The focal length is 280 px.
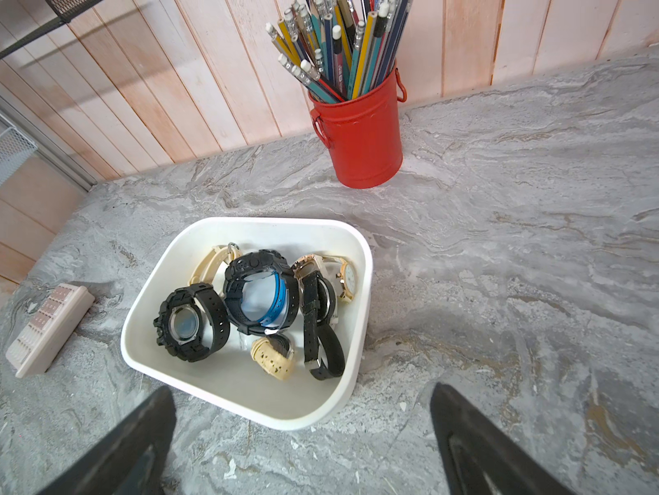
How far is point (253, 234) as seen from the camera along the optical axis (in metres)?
0.324

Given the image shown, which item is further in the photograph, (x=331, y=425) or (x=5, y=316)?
(x=5, y=316)

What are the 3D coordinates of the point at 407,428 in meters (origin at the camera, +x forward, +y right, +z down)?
(0.223, 0.060, 0.131)

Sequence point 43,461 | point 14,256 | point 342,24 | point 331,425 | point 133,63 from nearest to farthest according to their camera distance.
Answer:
point 331,425
point 342,24
point 43,461
point 133,63
point 14,256

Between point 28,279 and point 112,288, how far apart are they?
0.290 metres

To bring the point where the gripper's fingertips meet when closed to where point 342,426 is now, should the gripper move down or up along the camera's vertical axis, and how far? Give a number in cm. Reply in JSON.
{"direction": "down", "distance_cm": 9.0}

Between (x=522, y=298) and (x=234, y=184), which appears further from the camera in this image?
(x=234, y=184)

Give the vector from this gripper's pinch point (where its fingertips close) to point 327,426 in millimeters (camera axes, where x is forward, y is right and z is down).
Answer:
(143, 5, 92)

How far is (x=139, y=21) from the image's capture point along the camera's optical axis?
41.3 centimetres

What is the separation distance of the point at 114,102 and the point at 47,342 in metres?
0.425

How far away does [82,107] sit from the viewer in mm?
525

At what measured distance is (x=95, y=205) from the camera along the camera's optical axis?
603 millimetres

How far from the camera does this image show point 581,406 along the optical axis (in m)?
0.205

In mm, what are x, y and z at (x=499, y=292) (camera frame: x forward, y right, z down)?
(258, 148, 36)

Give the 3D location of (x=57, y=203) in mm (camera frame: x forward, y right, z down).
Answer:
(598, -645, -97)

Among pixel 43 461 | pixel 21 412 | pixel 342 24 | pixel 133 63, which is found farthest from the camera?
pixel 133 63

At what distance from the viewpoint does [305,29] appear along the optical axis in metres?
0.253

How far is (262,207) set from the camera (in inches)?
16.44

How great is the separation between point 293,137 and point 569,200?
38.6 centimetres

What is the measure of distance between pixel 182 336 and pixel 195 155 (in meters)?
0.457

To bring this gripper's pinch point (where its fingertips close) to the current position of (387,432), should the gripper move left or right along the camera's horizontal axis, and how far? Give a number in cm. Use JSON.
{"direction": "right", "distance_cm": 5.3}

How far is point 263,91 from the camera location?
480 mm

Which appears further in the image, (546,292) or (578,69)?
(578,69)

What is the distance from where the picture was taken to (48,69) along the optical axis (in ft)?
1.559

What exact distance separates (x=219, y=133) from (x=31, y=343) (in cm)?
44.6

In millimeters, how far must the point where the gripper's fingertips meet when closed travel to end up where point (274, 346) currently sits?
145

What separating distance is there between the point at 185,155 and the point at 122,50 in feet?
0.651
